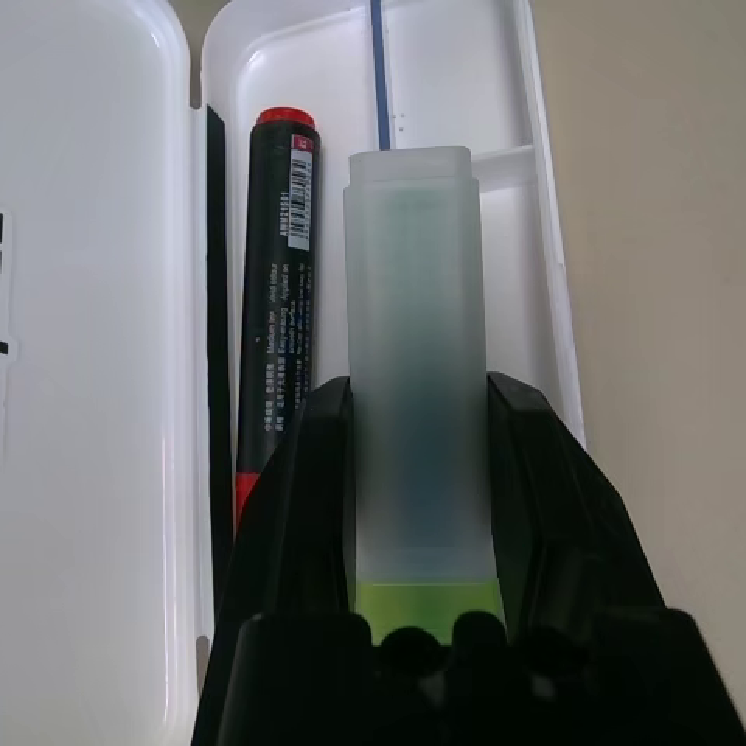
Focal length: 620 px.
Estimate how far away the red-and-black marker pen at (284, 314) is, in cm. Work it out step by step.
Real span: about 1.8 cm
Opposite edges: (242, 313), (313, 316)
Apparent span = sqrt((313 - 242)^2 + (316 - 313)^2) = 71 px
Depth = focal length * real span / apparent span = 620 * 1.8 / 71 = 15.7 cm
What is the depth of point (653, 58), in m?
0.151
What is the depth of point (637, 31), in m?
0.153
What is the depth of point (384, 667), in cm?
6.1
